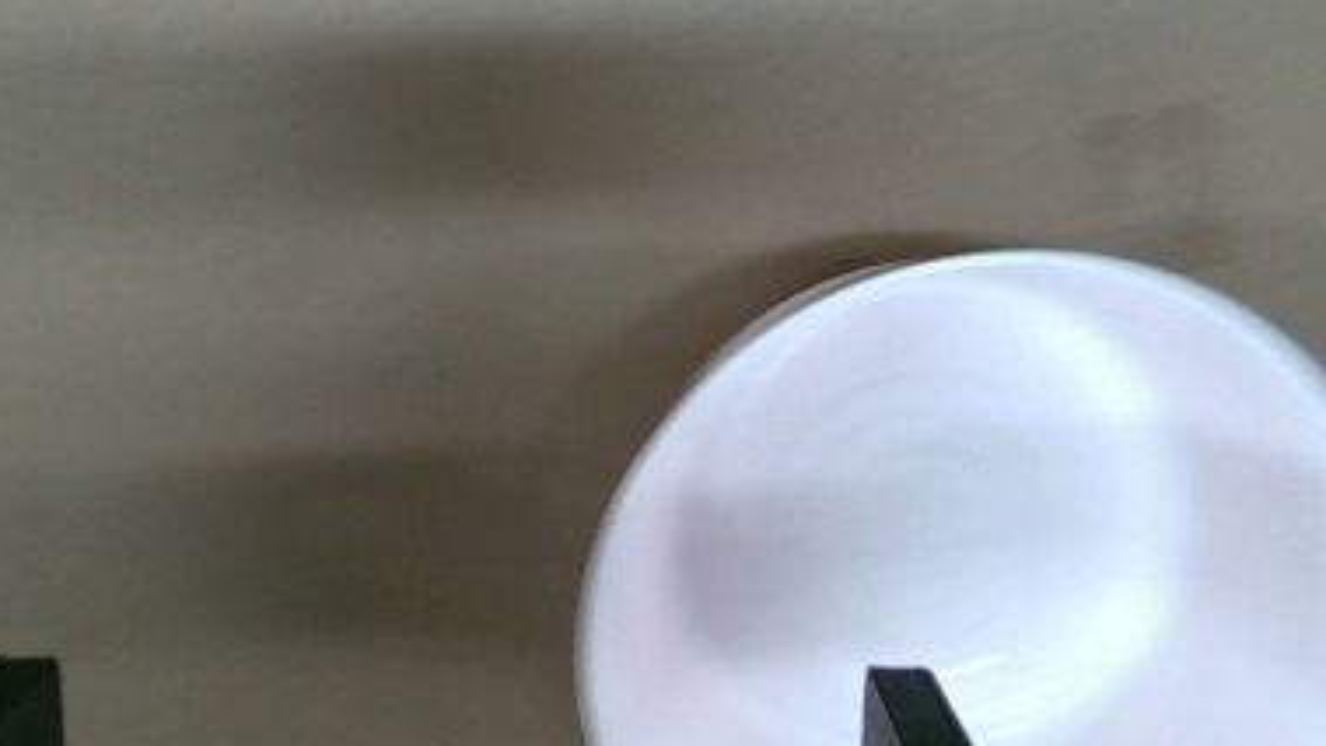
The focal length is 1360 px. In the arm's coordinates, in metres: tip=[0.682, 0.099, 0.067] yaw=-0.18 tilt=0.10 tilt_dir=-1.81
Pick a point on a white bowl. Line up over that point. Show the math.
White bowl: at (1058, 481)
Spot straight below the gripper: (497, 454)
Offset right in the image ≈ 0.099 m
Offset up in the image ≈ -0.006 m
Image right, in the arm's axes = (cos(yaw), sin(yaw)) = (cos(-0.18), sin(-0.18)) = (0.984, -0.179)
Image up, in the arm's axes = (-sin(yaw), cos(yaw)) = (0.179, 0.984)
Move = offset right × image right + offset up × image up = 0.099 × (0.984, -0.179) + (-0.006) × (0.179, 0.984) = (0.096, -0.024) m
Target = tip + move = (0.682, 0.099) + (0.096, -0.024) = (0.778, 0.075) m
Length of the move = √(0.096² + (-0.024)²) = 0.099 m
Lined up to begin with (within 0.02 m)? 0.099 ≥ 0.02, so no
